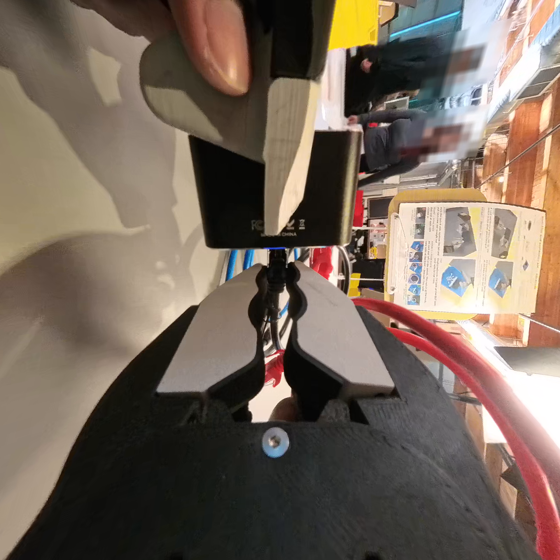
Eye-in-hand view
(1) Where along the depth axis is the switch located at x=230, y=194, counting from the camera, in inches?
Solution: 4.2 in.
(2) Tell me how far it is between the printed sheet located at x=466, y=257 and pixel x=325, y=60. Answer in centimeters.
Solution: 71.1 cm.
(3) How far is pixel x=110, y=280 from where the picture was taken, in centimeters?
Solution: 12.7 cm.
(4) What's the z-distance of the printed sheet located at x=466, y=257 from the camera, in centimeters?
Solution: 60.3 cm.
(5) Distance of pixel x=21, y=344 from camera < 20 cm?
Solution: Yes.
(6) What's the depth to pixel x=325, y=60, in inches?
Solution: 2.6 in.
